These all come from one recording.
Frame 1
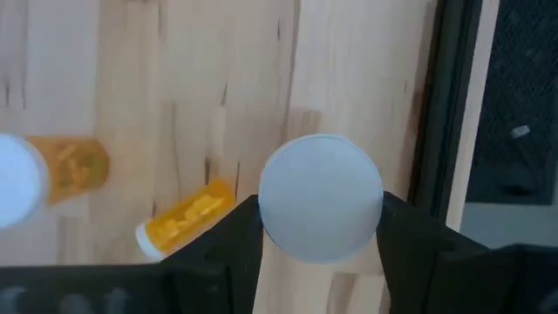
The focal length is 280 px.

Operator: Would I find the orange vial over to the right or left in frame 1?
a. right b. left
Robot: b
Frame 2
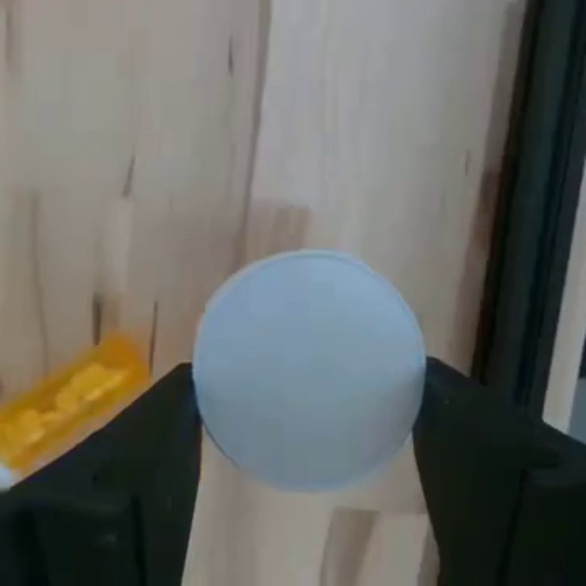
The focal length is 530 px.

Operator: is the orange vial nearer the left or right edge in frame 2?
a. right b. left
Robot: b
